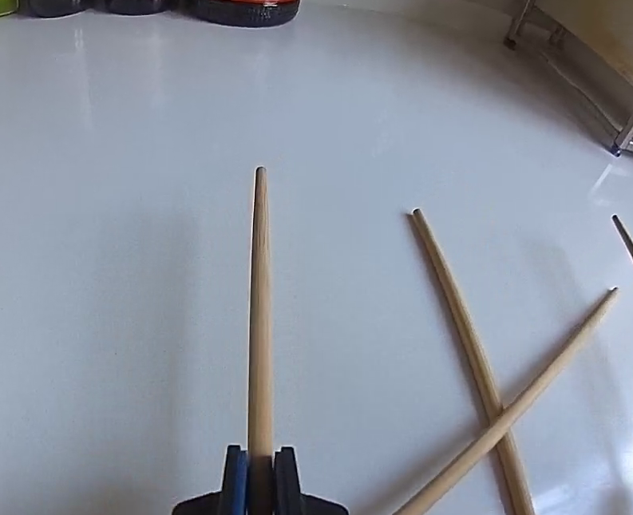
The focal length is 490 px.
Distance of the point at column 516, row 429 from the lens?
181 millimeters
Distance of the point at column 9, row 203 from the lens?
196 millimeters
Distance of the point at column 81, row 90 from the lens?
270 millimeters
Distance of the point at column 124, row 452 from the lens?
138 millimeters
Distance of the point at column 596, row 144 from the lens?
413 millimeters
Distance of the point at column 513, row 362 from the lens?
204 millimeters
